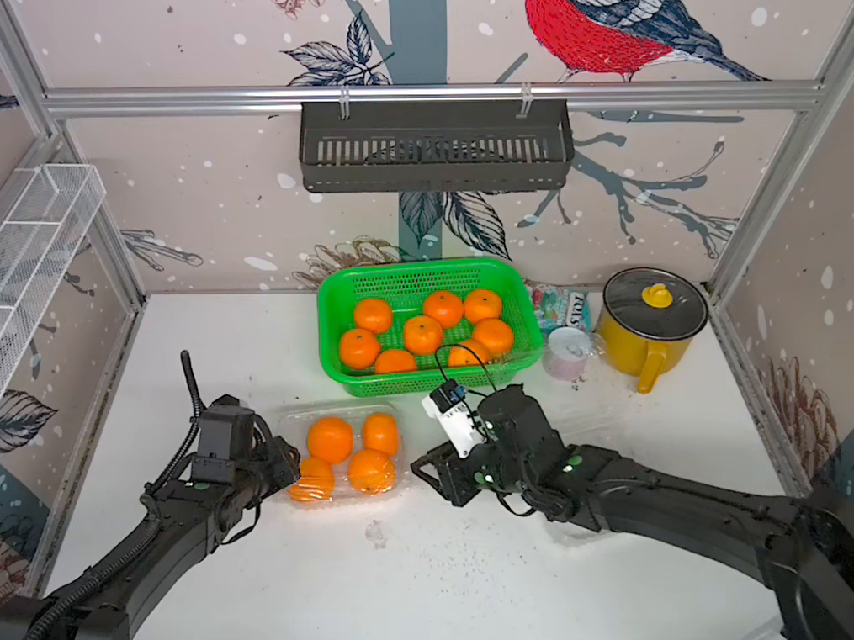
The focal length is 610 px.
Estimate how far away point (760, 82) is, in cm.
94.5
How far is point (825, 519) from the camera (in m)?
0.48
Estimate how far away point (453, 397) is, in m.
0.76
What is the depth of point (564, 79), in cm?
95.8
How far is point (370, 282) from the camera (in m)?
1.15
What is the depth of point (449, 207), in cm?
113.8
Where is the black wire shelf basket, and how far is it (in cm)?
(352, 146), 107.8 cm
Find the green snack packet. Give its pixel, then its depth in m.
(559, 305), 1.160 m
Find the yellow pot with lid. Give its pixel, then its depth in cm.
(649, 315), 102.6 cm
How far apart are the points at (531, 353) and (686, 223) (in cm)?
42.9
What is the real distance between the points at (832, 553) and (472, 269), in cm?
76.0
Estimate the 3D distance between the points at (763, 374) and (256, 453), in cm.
92.6
